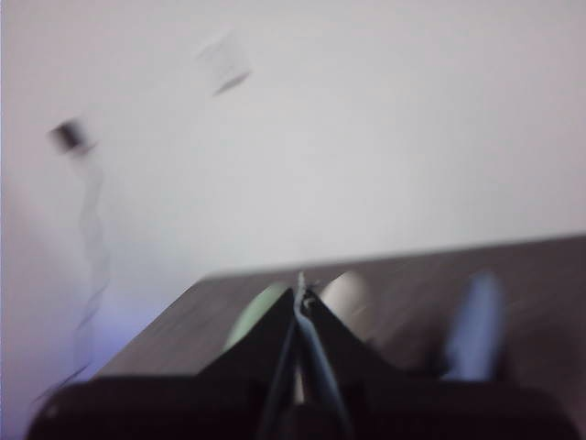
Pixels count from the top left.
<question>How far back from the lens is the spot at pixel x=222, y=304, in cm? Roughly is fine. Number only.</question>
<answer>101</answer>
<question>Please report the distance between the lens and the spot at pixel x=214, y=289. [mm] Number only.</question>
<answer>1115</answer>
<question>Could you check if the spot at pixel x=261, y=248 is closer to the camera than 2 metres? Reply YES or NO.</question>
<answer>YES</answer>
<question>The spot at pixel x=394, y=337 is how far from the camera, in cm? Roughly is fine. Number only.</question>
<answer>66</answer>
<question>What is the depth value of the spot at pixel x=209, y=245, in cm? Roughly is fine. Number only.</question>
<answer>111</answer>
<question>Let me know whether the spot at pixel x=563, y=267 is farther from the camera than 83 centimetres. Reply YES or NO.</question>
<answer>NO</answer>
